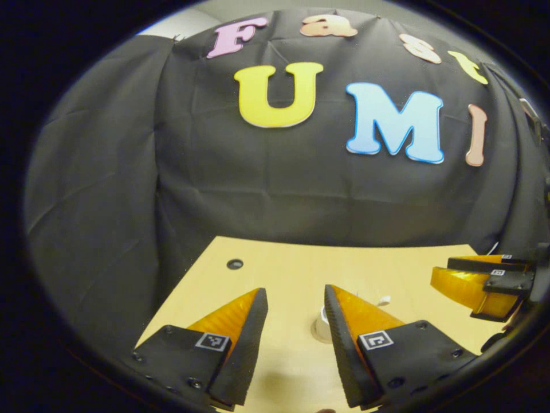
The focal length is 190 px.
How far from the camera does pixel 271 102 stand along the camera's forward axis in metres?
0.623

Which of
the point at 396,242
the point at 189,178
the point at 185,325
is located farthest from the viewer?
the point at 189,178

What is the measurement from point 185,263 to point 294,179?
0.942 meters

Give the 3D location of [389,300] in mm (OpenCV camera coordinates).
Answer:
(319, 307, 375)

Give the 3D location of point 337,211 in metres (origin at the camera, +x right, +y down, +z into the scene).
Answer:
(0.257, 0.023, 0.714)

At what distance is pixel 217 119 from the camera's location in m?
0.664

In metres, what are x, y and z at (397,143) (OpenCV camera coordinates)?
(0.459, -0.277, 0.535)

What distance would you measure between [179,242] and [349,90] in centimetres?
128.9

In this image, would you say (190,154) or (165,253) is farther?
(165,253)

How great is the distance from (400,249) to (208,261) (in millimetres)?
755

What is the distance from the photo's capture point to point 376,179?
0.617m

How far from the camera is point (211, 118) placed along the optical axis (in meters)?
0.668

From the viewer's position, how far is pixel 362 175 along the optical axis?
0.627 metres

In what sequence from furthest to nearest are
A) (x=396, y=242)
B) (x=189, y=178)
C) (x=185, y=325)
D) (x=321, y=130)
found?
(x=189, y=178) > (x=396, y=242) > (x=321, y=130) > (x=185, y=325)

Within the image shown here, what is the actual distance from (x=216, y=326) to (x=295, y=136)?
677mm

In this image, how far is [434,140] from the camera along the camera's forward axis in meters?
0.472

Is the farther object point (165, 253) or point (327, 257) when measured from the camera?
point (165, 253)

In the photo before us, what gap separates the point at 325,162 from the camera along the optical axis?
64.5 centimetres

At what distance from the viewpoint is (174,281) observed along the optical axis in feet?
3.074

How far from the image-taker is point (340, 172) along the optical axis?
64.7 cm

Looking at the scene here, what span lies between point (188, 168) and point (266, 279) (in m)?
0.665

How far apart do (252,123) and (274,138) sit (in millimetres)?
124

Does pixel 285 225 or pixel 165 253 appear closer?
pixel 285 225
